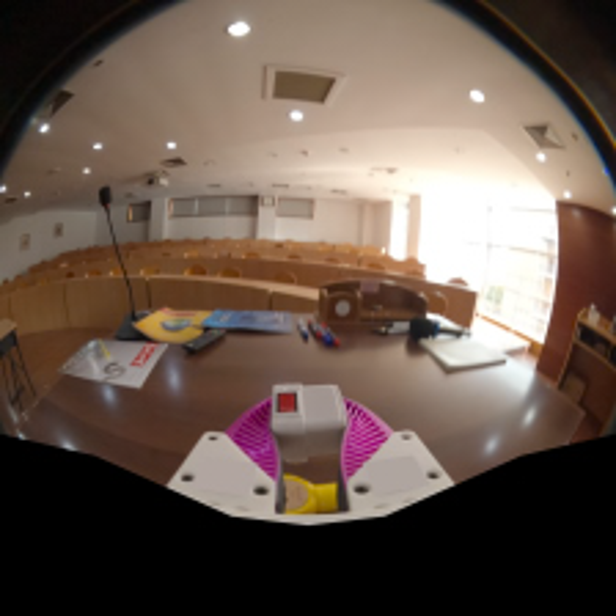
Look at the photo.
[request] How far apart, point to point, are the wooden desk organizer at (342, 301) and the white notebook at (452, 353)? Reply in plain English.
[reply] Around 0.393 metres, point to point.
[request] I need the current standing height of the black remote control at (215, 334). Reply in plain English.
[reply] It stands 0.020 metres high.
